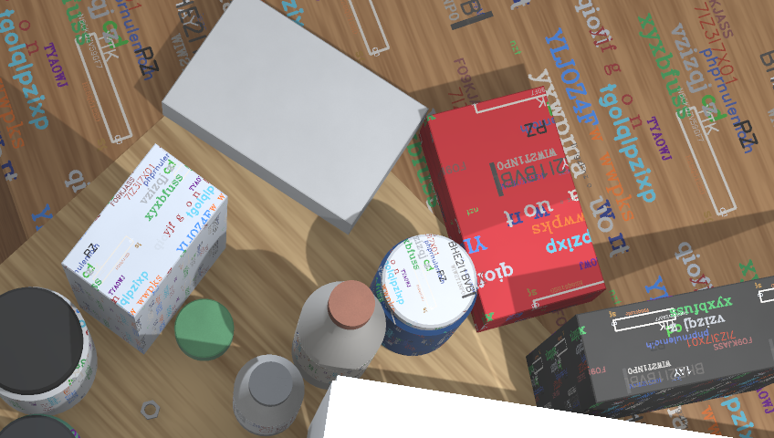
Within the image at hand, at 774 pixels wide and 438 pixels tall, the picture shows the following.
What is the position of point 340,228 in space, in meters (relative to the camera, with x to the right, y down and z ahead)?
(-0.035, 0.007, 1.520)

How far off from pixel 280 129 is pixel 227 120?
0.132 feet

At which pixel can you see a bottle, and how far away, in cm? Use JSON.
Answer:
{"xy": [338, 332], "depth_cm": 131.6}

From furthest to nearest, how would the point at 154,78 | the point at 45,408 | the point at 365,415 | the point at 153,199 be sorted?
1. the point at 154,78
2. the point at 45,408
3. the point at 153,199
4. the point at 365,415

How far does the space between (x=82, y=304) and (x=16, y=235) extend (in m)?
0.831

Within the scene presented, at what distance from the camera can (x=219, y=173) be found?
1.527 metres

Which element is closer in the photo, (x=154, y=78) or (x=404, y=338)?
(x=404, y=338)

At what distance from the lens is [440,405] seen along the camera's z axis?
1.196m

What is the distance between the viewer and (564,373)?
1382mm

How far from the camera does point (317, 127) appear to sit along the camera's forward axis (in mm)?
1498

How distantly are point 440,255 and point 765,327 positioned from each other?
0.230 m

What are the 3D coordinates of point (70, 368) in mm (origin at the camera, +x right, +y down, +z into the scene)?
(-216, 102, 1357)

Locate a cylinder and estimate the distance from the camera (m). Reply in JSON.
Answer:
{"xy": [203, 329], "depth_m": 1.480}

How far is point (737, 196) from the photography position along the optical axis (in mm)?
1559

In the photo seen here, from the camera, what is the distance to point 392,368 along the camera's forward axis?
1508 mm

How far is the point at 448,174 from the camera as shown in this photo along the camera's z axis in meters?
1.480

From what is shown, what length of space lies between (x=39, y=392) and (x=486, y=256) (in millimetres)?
343

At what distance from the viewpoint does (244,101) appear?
1.497 meters

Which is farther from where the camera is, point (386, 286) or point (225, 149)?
point (225, 149)
